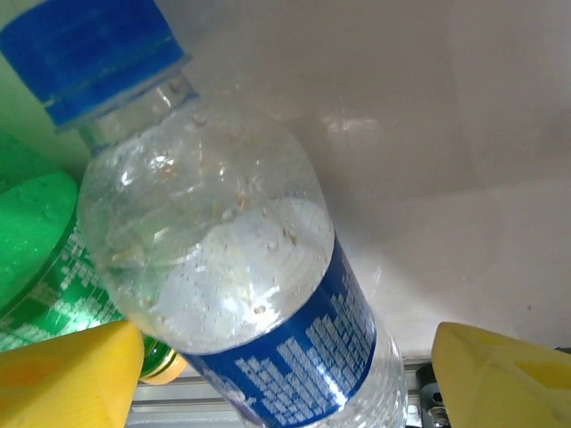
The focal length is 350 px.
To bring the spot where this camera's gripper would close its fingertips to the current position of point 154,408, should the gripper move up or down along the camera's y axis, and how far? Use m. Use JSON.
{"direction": "down", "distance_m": 0.106}

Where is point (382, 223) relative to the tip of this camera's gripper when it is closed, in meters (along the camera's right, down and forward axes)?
(0.034, -0.030, 0.031)

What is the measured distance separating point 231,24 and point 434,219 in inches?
3.51

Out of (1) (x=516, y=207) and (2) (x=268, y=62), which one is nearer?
(2) (x=268, y=62)

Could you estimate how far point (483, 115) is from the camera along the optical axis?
97 millimetres

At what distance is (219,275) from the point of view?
7.4 cm

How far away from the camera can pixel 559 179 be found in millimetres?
108

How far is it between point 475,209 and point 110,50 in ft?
0.375

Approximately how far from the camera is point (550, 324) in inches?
6.03

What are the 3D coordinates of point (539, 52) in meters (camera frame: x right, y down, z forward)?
(0.063, -0.040, 0.086)

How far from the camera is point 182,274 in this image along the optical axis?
7.3cm

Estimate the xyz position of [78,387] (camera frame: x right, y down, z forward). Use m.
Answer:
(-0.040, 0.034, 0.067)

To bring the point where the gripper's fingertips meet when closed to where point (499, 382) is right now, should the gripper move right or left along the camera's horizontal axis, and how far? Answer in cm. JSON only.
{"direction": "right", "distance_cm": 4.0}

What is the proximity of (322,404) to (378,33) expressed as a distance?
0.096 m

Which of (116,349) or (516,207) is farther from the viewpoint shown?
(516,207)

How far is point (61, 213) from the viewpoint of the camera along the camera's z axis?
9.5cm

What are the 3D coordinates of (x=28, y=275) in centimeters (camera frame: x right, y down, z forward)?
(-6.3, 1.5, 8.6)

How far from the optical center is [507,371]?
2.61 inches

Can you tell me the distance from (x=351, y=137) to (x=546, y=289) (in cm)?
10.7

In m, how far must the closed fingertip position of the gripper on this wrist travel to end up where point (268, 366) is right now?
0.015

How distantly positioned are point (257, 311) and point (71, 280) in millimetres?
54

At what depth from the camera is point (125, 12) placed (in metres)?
0.063

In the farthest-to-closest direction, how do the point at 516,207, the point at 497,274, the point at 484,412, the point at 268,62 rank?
the point at 497,274 > the point at 516,207 > the point at 268,62 > the point at 484,412

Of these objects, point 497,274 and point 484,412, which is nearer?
point 484,412

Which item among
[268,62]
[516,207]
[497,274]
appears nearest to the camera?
[268,62]

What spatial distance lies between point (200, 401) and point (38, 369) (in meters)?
0.189

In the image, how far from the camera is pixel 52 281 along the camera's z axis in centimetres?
9.0
